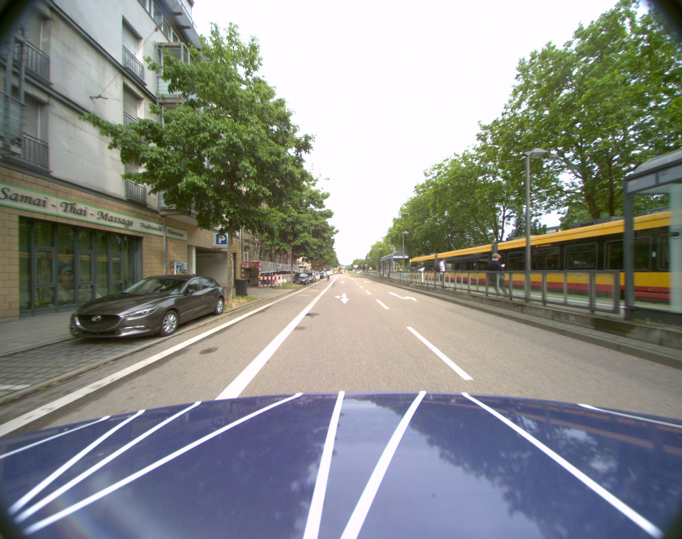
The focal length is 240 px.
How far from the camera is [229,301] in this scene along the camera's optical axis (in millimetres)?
10820

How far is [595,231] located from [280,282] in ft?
71.9

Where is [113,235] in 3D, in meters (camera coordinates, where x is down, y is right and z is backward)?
(-1.46, -9.03, -9.47)

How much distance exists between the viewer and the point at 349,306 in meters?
11.1

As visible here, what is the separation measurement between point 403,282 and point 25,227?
67.1 feet

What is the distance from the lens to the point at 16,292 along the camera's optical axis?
6695 mm

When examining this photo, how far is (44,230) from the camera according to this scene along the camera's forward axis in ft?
26.3

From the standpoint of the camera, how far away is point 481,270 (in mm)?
19590

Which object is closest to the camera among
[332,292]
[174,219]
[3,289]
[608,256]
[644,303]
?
[3,289]

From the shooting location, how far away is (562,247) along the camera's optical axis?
12.1 metres

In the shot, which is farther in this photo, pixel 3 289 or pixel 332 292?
pixel 332 292

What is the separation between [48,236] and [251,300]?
7528 mm

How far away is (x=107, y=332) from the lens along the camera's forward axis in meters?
4.91

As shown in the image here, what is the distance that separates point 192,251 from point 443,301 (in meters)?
14.7

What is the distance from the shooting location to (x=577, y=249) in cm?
1134

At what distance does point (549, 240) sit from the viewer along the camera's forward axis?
12.9m

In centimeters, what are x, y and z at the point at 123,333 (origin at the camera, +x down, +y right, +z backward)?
(127, -453, -496)

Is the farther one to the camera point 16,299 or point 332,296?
point 332,296

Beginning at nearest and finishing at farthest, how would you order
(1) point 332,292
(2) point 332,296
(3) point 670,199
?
(3) point 670,199
(2) point 332,296
(1) point 332,292

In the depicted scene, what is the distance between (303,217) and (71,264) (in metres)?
14.5

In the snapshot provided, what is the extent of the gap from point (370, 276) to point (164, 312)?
42357mm

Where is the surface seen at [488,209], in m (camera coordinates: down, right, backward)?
(-7.02, 16.38, -26.80)
